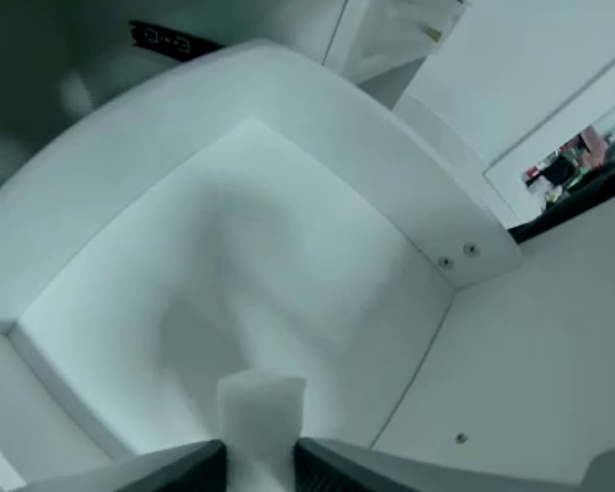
[INFO] the spot at (x=228, y=332) compared to the spot at (x=199, y=118), nearer: The spot at (x=228, y=332)
[INFO] camera depth of the spot at (x=387, y=376): 19.6 cm
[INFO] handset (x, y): Not visible
[INFO] distance from camera to the small white block: 8.0 cm
